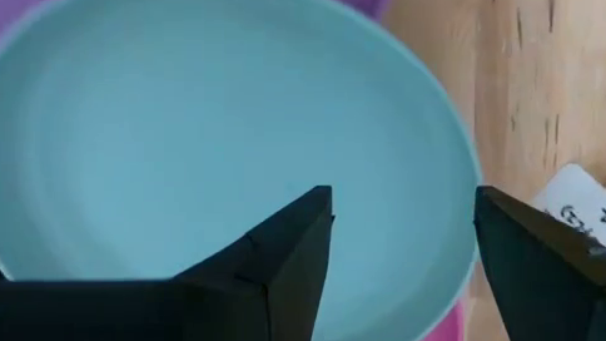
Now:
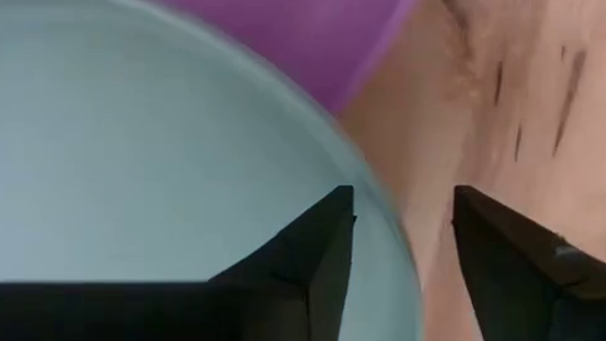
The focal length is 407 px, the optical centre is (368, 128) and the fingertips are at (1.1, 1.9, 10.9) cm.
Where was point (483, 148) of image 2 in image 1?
[493, 40]
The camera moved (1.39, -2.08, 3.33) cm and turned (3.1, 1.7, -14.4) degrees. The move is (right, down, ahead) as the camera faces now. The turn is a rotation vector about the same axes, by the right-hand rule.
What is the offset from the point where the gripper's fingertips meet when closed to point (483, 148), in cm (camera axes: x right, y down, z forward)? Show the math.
Match in image 1: (493, 40)
Lens distortion: small
Without the rotation = (493, 40) rotated by (-3.1, -1.7, 14.4) degrees = (494, 95)
Disparity in y = 95 − 148 = -53 px
Pixels from centre = 95 − 128 = -33 px
Depth = (focal length × move down − pixels from centre × move ahead) / disparity = (407 × (-2.08) − (-33) × 3.33) / (-53) = (-846.56 − (-109.89)) / (-53) = -736.67 / (-53) = 13.9 cm
Right of the camera = (x − centre x) × depth / focal length = (483 − 368) × 13.9 / 407 = 3.9 cm
Down from the camera = (y − centre y) × depth / focal length = (148 − 128) × 13.9 / 407 = 0.7 cm
Offset = (right, down, depth) − fingertips = (3.9, 0.7, 13.9) − (1.1, 1.9, 10.9) = (2.8, -1.2, 3.0) cm
Between the fingers? no
